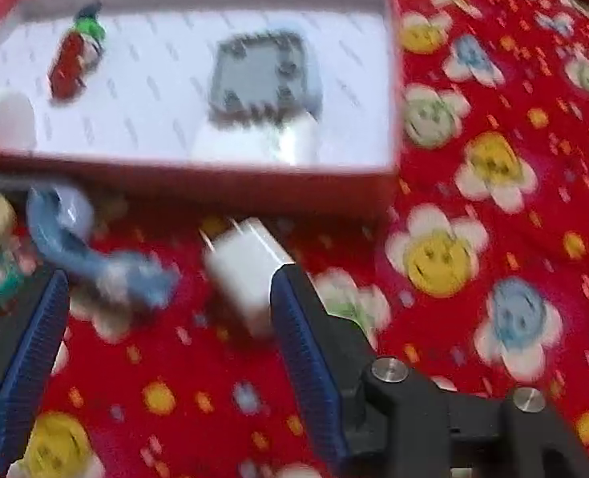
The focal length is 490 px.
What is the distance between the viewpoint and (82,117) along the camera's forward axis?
24.5 cm

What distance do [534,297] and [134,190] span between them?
170 mm

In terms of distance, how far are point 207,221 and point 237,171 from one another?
0.034m

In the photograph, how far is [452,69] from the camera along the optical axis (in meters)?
0.244

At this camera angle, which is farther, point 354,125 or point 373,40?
point 373,40

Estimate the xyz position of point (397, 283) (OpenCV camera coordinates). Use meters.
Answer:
(0.040, 0.017, 0.187)

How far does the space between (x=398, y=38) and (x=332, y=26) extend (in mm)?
72

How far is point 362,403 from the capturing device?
82mm

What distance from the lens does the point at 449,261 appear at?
19.0cm

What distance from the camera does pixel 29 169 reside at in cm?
19.9

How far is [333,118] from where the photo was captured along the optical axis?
233 mm

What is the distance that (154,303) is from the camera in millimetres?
177

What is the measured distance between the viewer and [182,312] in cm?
18.3

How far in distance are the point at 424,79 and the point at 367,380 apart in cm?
20.0

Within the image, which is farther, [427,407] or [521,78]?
[521,78]

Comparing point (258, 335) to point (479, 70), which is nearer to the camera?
point (258, 335)

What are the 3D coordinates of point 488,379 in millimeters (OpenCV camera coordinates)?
(70, 51, 161)

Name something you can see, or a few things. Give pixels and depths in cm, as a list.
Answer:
- white plug charger [248,261]: 16.8 cm
- red box tray [139,172]: 18.9 cm
